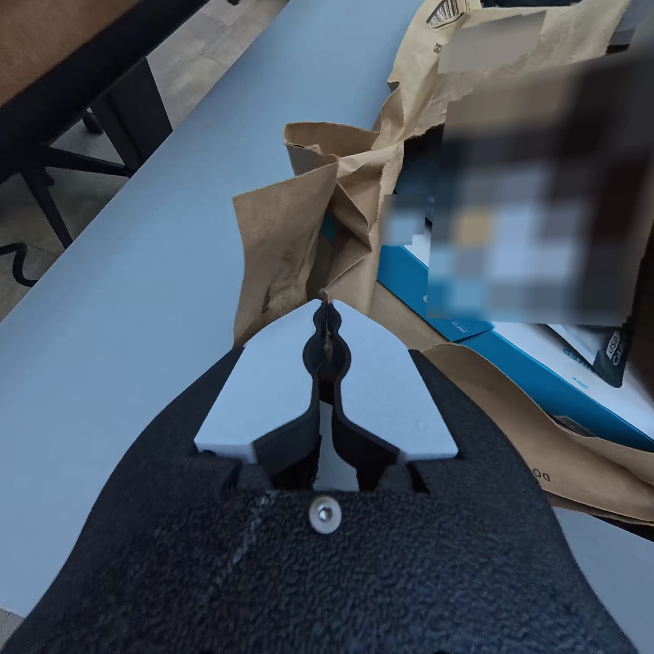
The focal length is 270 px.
**Depth-wise, which is further back, the brown paper bag at pixel (283, 241) or point (179, 185)? Reply in plain English.**
Between the brown paper bag at pixel (283, 241) and point (179, 185), the one lying at greater depth is point (179, 185).

**Give the depth of the grey table at pixel (159, 248) relative to the camera. Give it in inches. Reply in plain English.**
The range from the camera to the grey table at pixel (159, 248) is 8.4 inches.

**So how far away from us is the blue box at pixel (531, 382) in this picture in inches? Reply in plain English.**
The estimated depth of the blue box at pixel (531, 382) from the camera is 7.5 inches.

**Is point (239, 349) more distant from the camera than 1.5 inches?**
yes

**Let me know the depth of point (134, 94). Give it in inches. Reply in plain English.**
Point (134, 94) has a depth from the camera of 11.2 inches.

**So is point (50, 552) further from the camera than 3 inches, would you say?**
yes

